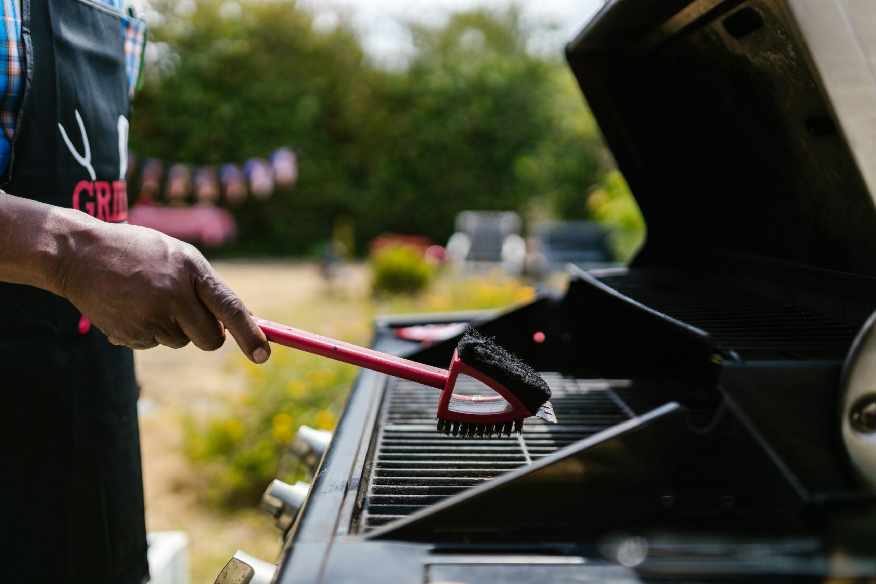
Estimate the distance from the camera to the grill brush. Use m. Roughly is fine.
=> ~0.69 metres
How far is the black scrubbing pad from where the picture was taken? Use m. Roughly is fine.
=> ~0.64 metres
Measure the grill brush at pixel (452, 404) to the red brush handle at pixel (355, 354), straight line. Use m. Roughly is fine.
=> ~0.10 metres
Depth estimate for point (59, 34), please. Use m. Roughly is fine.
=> ~0.74 metres
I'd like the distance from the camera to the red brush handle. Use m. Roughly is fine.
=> ~0.68 metres
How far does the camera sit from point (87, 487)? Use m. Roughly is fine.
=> ~0.78 metres
